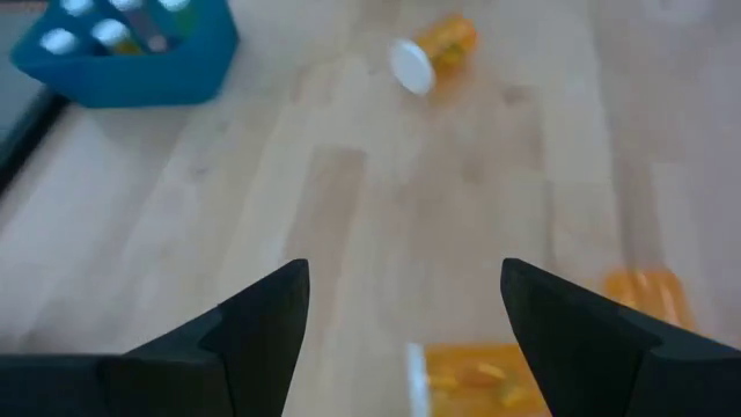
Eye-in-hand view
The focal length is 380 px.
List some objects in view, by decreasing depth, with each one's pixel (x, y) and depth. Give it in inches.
- small bottle: [161, 46], 16.4 in
- orange plastic object: [127, 46], 14.2 in
- small bottle: [58, 42], 13.8 in
- small bottle: [116, 37], 13.7 in
- blue plastic bin: [195, 70], 13.4 in
- orange plastic object: [449, 41], 12.4 in
- small bottle: [445, 48], 12.4 in
- orange plastic object: [484, 380], 8.6 in
- orange plastic object: [659, 294], 7.8 in

